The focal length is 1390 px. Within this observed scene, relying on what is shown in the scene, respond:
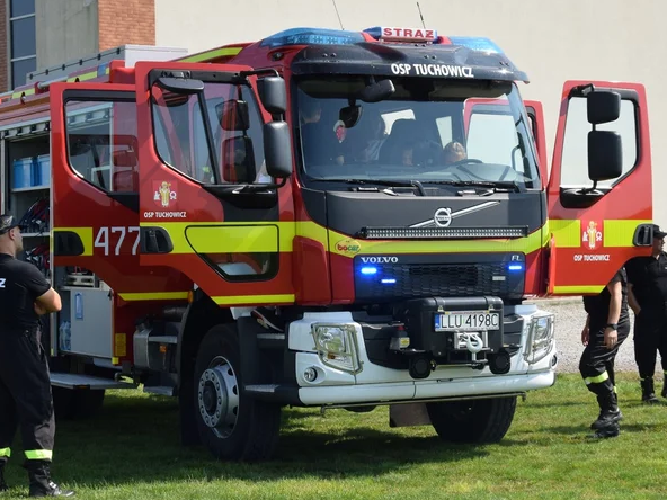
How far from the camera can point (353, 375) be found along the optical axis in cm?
947

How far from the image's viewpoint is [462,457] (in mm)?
10334

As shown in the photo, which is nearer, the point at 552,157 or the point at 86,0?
the point at 552,157

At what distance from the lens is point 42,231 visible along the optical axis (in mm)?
12731

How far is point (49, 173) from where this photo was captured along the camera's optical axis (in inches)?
480

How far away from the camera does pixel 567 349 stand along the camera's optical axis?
1884cm

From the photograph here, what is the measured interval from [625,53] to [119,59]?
22563mm

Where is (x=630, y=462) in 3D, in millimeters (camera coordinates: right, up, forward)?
(2088, -1495, 9727)

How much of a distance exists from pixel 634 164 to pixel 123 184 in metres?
4.12

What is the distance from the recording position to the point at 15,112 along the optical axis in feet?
43.8

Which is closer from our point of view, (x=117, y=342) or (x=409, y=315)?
(x=409, y=315)

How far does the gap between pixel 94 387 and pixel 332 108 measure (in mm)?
3530

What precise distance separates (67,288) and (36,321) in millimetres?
3039

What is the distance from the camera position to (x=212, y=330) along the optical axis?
33.8ft

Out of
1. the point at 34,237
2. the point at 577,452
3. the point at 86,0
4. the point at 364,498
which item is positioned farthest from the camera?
the point at 86,0

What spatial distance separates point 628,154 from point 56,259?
180 inches

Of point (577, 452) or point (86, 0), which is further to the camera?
point (86, 0)

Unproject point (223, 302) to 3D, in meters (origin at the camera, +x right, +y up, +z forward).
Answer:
(-0.75, -0.36, 9.57)

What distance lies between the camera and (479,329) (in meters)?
9.65

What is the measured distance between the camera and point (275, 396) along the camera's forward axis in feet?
31.2

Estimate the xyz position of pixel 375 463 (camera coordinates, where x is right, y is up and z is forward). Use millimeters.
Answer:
(312, -1567, 10243)

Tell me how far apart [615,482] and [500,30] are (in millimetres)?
22392

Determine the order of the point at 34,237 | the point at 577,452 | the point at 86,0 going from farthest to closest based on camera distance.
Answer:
the point at 86,0, the point at 34,237, the point at 577,452
